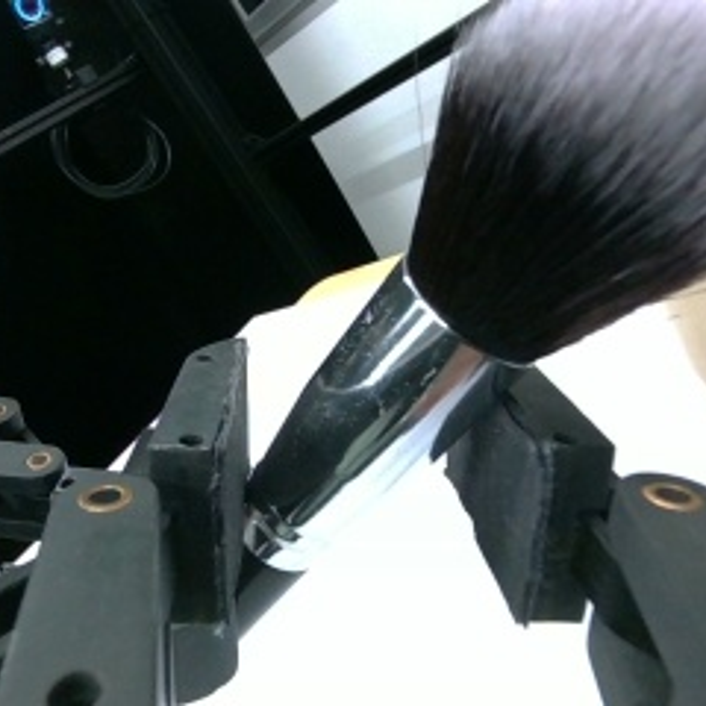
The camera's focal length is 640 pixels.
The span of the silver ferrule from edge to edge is 1.7 cm.
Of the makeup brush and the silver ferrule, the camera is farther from the silver ferrule.
